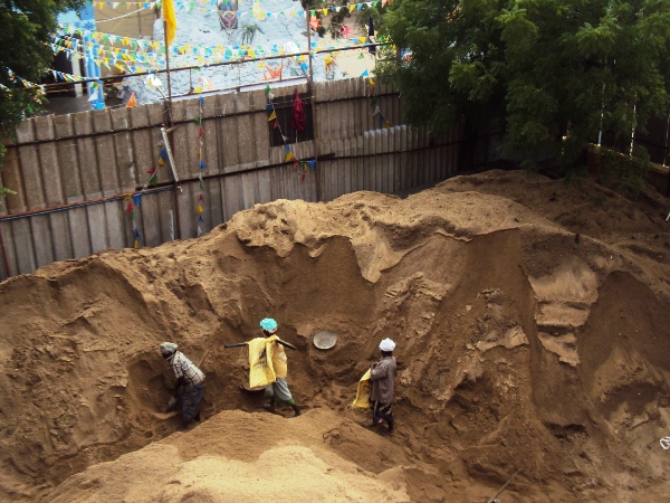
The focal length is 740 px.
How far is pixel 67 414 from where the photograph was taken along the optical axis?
8.94 metres

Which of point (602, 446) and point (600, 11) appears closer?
point (602, 446)

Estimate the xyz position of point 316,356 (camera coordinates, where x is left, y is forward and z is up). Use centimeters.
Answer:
(25, 1027, -144)

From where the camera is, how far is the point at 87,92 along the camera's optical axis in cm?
1707

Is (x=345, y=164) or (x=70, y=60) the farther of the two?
(x=70, y=60)

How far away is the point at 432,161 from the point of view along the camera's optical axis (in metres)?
15.2

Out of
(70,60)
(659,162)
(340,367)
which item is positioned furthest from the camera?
(70,60)

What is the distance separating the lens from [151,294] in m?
10.1

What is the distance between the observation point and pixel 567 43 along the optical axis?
1052 centimetres

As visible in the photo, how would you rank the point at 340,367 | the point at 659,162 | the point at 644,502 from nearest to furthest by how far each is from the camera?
the point at 644,502 < the point at 340,367 < the point at 659,162

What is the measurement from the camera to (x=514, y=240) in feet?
32.7

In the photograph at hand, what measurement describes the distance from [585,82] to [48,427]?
858 cm

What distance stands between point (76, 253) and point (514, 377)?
6.81 m

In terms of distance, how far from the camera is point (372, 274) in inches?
408

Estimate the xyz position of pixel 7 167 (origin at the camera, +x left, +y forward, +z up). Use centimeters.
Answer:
(467, 1059, 120)

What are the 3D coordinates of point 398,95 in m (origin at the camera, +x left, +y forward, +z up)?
(-1.21, 14.21, 2.98)

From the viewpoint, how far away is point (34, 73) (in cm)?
929

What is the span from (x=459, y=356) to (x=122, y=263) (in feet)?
15.4

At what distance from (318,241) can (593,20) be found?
5.14 metres

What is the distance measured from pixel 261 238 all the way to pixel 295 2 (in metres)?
10.2

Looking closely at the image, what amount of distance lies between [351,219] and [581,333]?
3.61 meters

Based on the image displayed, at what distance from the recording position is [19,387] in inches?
356
